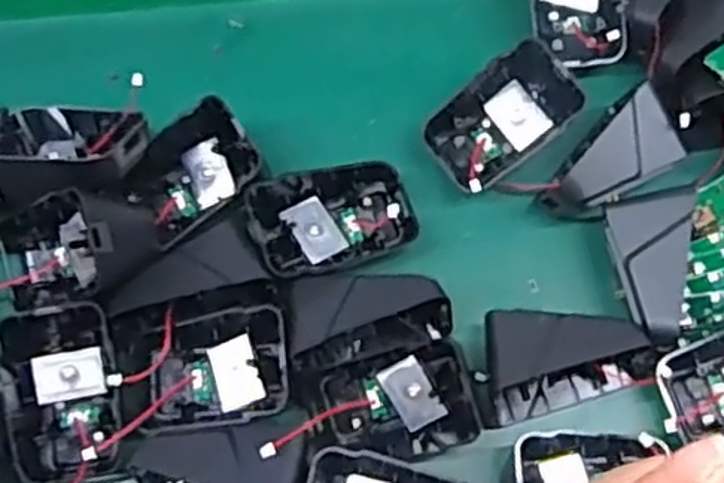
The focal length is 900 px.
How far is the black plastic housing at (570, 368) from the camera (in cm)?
37.5
